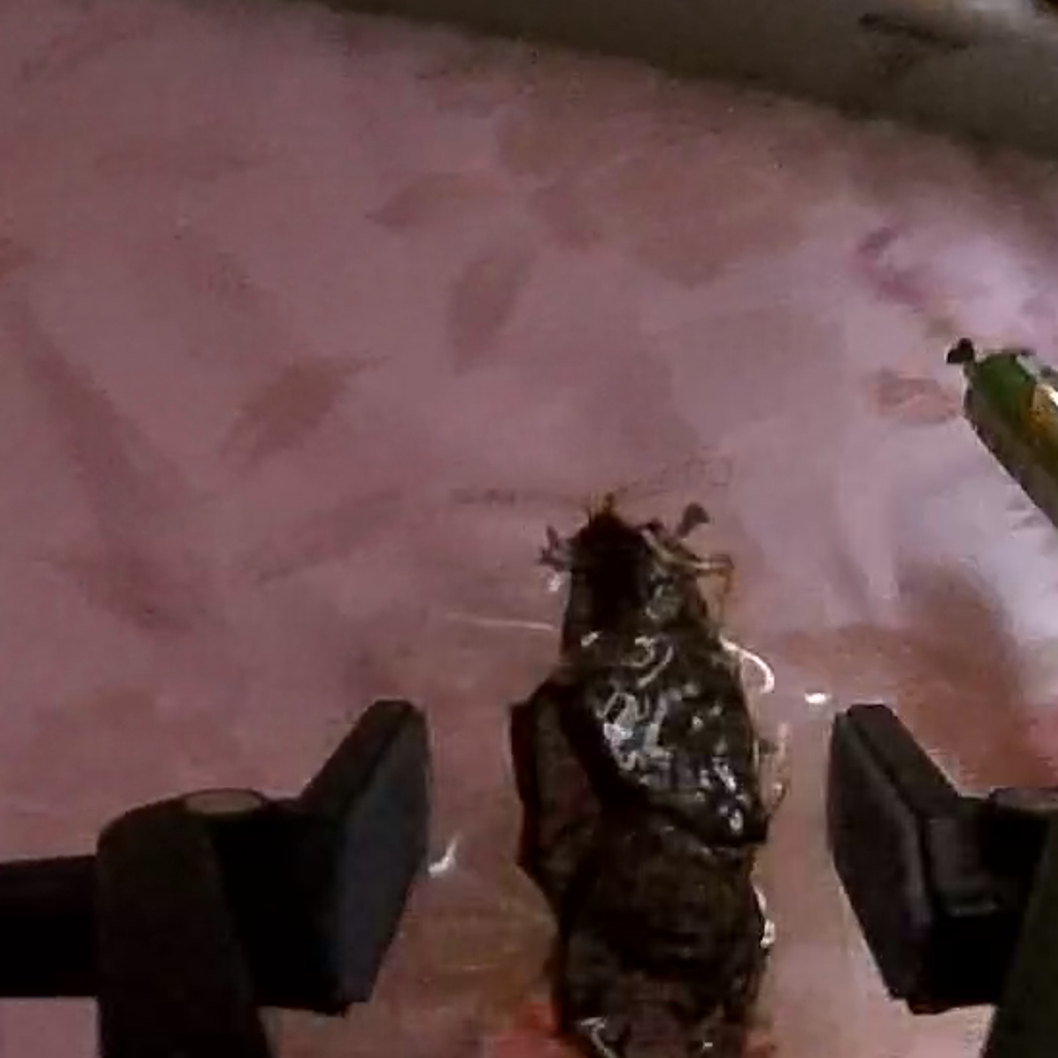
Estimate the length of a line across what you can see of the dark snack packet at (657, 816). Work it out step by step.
Real size ≈ 2.8 cm
Opposite edges: (519, 828), (775, 807)
Size in the image = √((775 - 519)² + (828 - 807)²) = 257 px
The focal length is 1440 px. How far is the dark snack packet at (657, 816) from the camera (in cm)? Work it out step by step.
Distance = focal length · real size / size in the image = 1440 · 2.8 / 257 = 15.7 cm
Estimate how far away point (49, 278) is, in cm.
21.9
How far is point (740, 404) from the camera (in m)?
0.251
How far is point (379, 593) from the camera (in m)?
0.209
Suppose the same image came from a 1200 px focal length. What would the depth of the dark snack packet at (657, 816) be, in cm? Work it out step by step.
Distance = focal length · real size / size in the image = 1200 · 2.8 / 257 = 13.1 cm
